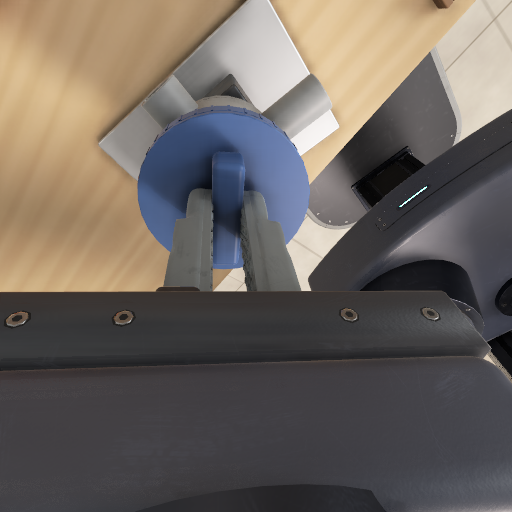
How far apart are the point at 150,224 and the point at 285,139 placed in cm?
7.9

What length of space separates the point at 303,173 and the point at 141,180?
7.7cm

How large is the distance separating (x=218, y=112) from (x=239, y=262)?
0.08m

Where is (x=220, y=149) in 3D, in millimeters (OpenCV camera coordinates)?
(-16, -48, 147)

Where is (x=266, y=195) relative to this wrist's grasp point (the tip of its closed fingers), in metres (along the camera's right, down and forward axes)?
(0.020, -0.007, 0.002)

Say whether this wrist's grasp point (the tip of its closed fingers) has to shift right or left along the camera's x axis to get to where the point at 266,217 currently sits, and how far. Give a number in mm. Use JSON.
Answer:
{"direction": "right", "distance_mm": 19}

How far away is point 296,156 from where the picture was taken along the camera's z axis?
15.3cm

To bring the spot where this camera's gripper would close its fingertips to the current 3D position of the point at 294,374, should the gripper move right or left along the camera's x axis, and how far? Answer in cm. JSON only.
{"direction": "right", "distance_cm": 2.2}

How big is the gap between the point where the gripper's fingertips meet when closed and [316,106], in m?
0.08

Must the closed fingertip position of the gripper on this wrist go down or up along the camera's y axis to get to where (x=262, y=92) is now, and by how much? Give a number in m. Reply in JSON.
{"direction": "up", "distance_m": 0.098}

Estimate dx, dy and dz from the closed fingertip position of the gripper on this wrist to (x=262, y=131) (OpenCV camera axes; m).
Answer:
(0.018, -0.032, -0.017)

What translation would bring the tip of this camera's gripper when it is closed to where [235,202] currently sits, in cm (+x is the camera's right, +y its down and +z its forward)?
(0.6, 0.0, -1.7)

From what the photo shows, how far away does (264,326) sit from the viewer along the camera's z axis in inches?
2.78

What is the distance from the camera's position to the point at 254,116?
0.14 meters

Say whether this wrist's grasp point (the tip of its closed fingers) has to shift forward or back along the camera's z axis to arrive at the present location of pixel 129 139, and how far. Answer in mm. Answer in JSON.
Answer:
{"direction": "forward", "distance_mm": 90}

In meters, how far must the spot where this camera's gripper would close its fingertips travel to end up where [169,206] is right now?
0.03

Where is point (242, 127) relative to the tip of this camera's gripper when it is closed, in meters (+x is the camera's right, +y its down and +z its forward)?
(0.009, -0.033, -0.019)

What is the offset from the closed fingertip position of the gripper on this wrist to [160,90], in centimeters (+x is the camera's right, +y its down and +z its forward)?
(-3.4, -6.0, 0.3)

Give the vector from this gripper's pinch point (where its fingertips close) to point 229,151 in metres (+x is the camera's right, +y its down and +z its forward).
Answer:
(0.003, -0.024, -0.013)

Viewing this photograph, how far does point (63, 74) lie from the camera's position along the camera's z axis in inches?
8.95
